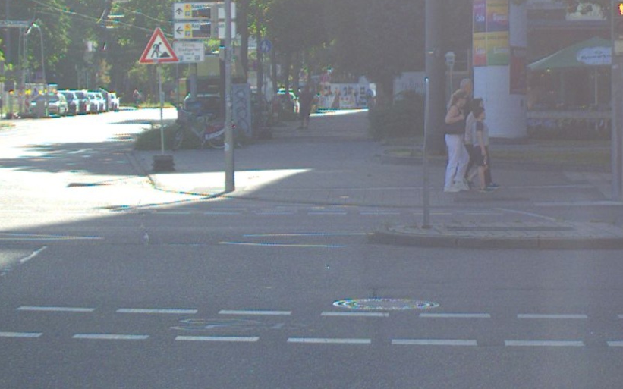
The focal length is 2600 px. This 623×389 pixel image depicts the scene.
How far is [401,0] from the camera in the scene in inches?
2884

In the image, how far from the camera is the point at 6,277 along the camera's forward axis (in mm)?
21047

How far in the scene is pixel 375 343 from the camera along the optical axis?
1639cm

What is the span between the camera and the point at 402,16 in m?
72.7

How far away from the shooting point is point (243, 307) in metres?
18.7

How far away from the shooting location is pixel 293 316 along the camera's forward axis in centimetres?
1824

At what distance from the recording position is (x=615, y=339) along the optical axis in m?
16.9

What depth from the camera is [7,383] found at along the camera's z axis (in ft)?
46.1

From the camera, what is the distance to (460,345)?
1645 cm
